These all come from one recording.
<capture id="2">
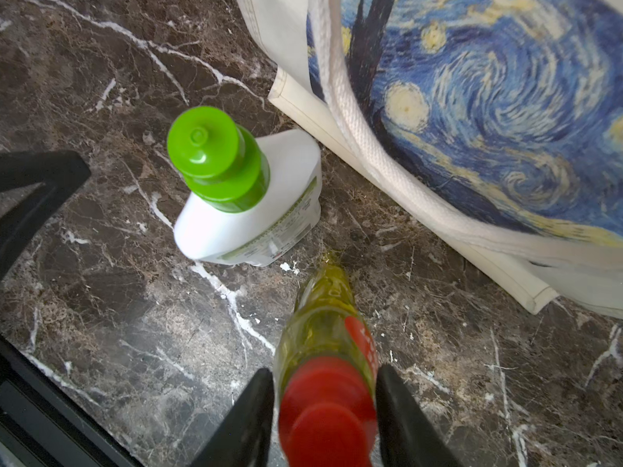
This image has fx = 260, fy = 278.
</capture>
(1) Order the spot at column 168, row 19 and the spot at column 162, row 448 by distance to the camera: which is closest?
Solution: The spot at column 162, row 448.
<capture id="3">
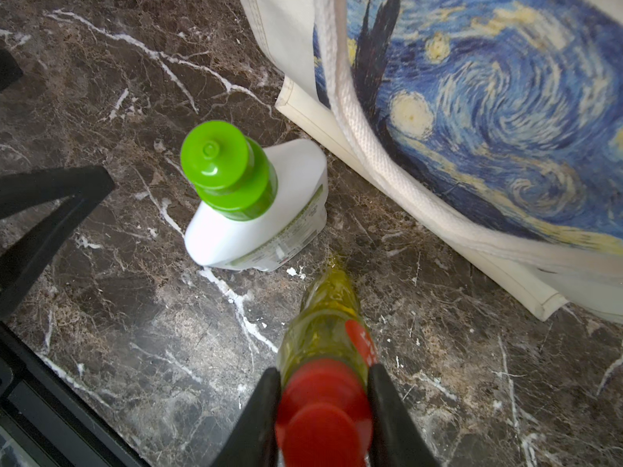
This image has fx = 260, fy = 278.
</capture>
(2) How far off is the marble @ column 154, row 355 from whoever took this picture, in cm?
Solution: Roughly 27.5 centimetres.
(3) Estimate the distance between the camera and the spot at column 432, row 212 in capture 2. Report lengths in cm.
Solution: Roughly 14.9 centimetres.
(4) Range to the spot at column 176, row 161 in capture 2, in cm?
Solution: Roughly 8.5 centimetres.
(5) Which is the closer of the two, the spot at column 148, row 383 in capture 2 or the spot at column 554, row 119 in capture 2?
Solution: The spot at column 554, row 119 in capture 2.
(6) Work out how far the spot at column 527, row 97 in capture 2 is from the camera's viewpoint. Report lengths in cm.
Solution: Roughly 11.4 centimetres.
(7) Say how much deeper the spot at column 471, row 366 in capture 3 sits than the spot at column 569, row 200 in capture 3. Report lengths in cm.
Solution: Roughly 12.6 centimetres.
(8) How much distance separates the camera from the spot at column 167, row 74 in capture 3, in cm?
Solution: Roughly 31.8 centimetres.
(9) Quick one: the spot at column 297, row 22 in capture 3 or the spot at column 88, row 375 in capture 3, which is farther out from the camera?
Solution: The spot at column 88, row 375 in capture 3.
